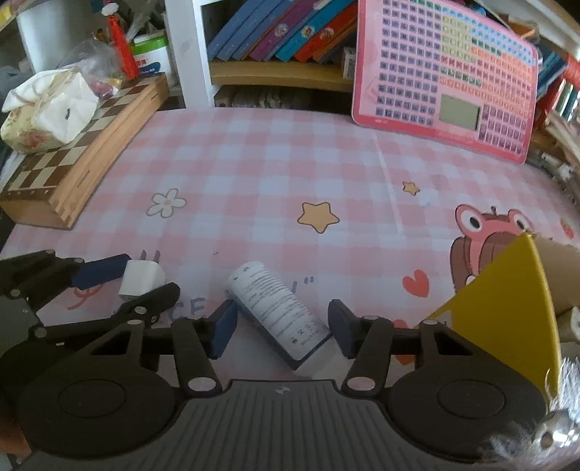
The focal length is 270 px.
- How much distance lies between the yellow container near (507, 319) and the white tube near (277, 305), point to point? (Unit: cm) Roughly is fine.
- 12 centimetres.
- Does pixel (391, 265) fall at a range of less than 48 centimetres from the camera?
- Yes.
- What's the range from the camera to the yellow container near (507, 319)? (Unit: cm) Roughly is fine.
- 8 centimetres.
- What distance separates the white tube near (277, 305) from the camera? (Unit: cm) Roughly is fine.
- 15 centimetres.
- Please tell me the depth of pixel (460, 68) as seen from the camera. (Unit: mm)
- 251 millimetres.
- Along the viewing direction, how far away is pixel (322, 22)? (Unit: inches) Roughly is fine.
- 12 inches.
